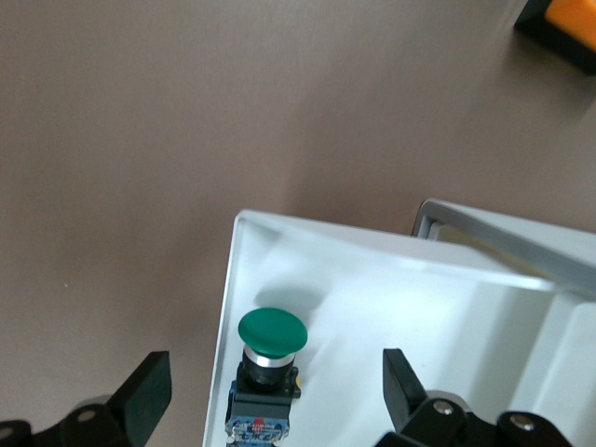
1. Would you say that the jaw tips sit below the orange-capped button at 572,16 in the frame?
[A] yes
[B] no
A
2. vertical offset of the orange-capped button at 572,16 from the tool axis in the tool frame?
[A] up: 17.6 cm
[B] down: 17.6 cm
A
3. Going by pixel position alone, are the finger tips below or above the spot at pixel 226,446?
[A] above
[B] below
A
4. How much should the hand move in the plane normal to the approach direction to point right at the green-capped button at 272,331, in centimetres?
Left: 0.4 cm, up: 0.1 cm.
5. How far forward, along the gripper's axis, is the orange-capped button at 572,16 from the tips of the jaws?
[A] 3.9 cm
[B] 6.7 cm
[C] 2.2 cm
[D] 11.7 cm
B
